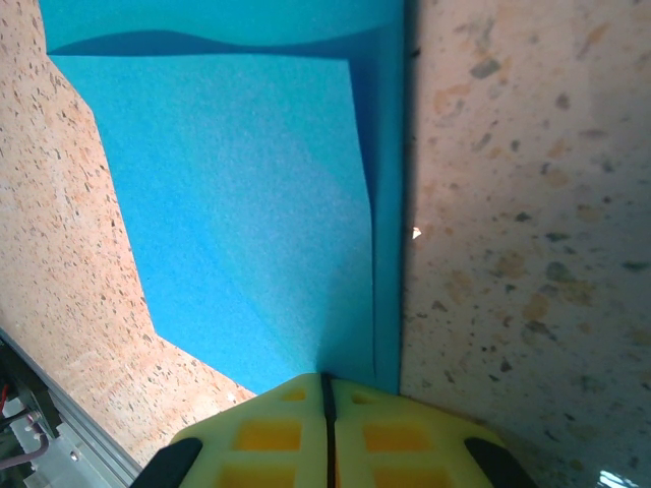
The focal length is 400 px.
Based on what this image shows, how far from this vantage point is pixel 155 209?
10.5 centimetres

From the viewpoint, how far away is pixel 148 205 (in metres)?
0.107

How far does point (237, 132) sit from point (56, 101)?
0.272ft

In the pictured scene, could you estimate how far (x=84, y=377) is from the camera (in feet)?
0.785

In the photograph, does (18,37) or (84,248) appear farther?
(84,248)

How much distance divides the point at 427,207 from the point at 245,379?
80mm

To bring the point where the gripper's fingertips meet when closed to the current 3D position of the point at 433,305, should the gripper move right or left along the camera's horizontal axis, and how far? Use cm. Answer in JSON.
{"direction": "right", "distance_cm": 1.6}

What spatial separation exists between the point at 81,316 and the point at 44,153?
86mm

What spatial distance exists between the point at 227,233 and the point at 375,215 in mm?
39

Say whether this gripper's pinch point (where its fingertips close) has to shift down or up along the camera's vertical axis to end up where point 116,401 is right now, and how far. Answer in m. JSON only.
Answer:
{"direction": "down", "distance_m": 0.049}

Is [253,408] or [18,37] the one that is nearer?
[253,408]

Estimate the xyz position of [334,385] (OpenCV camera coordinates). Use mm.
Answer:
(1, 28, 82)

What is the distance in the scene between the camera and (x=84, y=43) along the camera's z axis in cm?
9.2

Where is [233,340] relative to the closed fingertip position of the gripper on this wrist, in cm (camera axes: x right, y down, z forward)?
(-2.7, -1.0, 1.5)

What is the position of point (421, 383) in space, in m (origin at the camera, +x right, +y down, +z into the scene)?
(0.018, 0.026, 0.075)

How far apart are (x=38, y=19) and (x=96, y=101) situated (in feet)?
0.109

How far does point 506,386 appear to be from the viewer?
6.4 cm

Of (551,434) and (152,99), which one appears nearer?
(551,434)

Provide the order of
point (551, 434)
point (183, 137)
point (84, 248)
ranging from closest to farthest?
point (551, 434)
point (183, 137)
point (84, 248)

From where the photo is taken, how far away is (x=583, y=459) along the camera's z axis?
61 mm

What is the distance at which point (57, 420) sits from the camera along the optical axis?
35.1 centimetres

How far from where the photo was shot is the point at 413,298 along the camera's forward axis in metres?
0.069

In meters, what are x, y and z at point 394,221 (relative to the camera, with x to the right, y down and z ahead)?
(0.011, -0.004, 0.063)

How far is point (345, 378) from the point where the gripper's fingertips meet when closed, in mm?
11

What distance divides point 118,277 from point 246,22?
4.42 inches

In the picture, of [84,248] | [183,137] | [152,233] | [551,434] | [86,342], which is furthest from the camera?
[86,342]

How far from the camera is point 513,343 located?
0.199 feet
